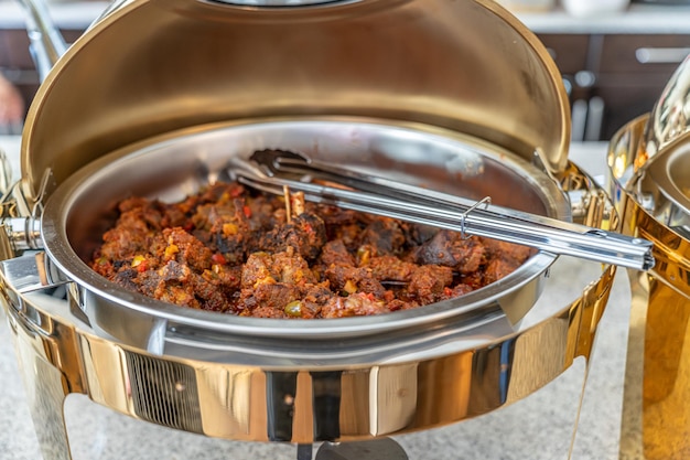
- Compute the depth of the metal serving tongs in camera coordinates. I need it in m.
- 0.723 m.
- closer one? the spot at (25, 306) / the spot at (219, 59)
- The spot at (25, 306).
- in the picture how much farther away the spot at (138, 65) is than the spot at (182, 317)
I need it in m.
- 0.215 m.
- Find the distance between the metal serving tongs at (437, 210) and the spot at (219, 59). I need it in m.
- 0.242 m.
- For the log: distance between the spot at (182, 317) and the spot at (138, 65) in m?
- 0.280 m.
